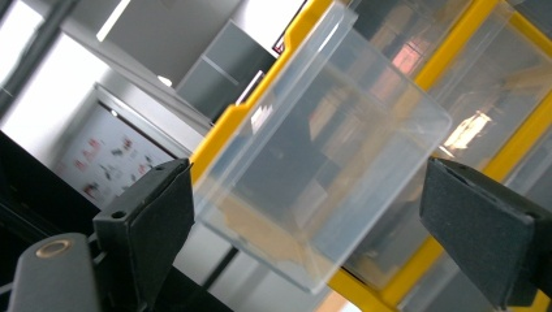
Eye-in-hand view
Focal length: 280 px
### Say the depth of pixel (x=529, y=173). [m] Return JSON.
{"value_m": 0.218}

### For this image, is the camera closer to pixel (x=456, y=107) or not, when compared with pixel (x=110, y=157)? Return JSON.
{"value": true}

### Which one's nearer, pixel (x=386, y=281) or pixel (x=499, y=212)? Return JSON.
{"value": "pixel (x=499, y=212)"}

